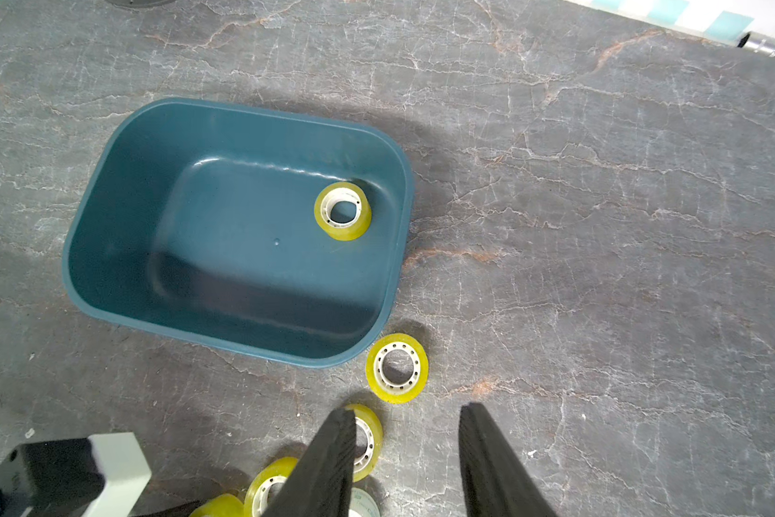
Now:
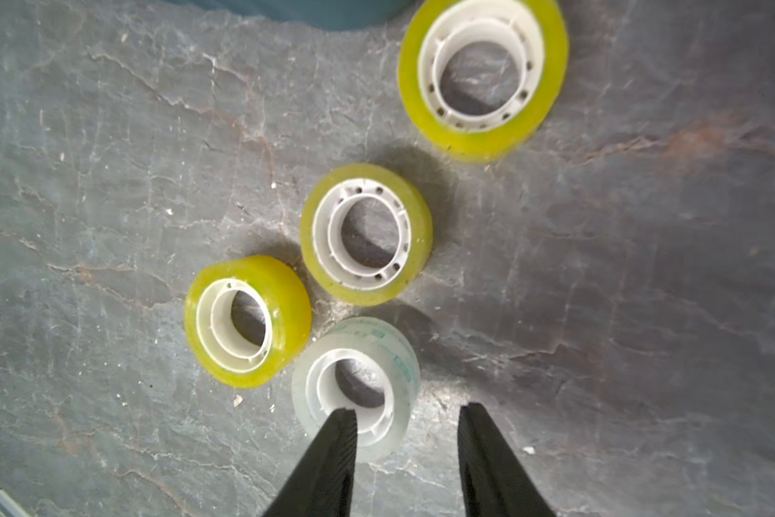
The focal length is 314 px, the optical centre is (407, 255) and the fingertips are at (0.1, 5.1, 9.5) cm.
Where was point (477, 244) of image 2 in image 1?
[404, 439]
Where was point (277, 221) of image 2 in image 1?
[299, 435]
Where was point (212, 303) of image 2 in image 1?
[261, 494]
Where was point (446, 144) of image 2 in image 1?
[385, 396]
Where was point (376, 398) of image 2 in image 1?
out of view
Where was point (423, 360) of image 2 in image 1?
[382, 510]
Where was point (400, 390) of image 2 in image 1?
out of view
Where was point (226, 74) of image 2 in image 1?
[275, 357]
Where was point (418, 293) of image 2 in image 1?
[377, 469]
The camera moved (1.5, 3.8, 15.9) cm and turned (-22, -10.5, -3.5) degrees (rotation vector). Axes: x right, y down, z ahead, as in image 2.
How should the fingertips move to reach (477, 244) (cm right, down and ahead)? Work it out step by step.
Same point in image 1: (404, 439)
Lens distortion: small, but non-square pixels can throw off triangulation
Estimated depth ~ 11.5 cm
Right of the camera = (x - centre x) * depth / focal length = (477 - 407) * 11.5 / 314 = 2.6 cm
Down from the camera = (y - centre y) * depth / focal length = (244 - 255) * 11.5 / 314 = -0.4 cm
From the fingertips = (right, down, depth) - fingertips = (2.6, -0.4, 11.5) - (0.1, 5.1, 9.5) = (2.5, -5.5, 2.0) cm
Between the fingers? no
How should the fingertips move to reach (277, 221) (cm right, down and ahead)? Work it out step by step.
Same point in image 1: (299, 435)
Lens distortion: small
With the camera's turn undone = (299, 435) rotated by (22, 10.5, 3.5) degrees = (364, 290)
Disparity in x = 364 - 277 = 87 px
Pixels from centre = 364 - 407 = -43 px
Depth = (focal length * move right - pixels from centre * move ahead) / disparity = (314 * 1.5 - (-43) * 15.9) / 87 = (471 - (-683.7)) / 87 = 1154.7 / 87 = 13.3 cm
Right of the camera = (x - centre x) * depth / focal length = (277 - 407) * 13.3 / 314 = -5.5 cm
Down from the camera = (y - centre y) * depth / focal length = (221 - 255) * 13.3 / 314 = -1.4 cm
From the fingertips = (right, down, depth) - fingertips = (-5.5, -1.4, 13.3) - (0.1, 5.1, 9.5) = (-5.6, -6.5, 3.8) cm
Between the fingers? no
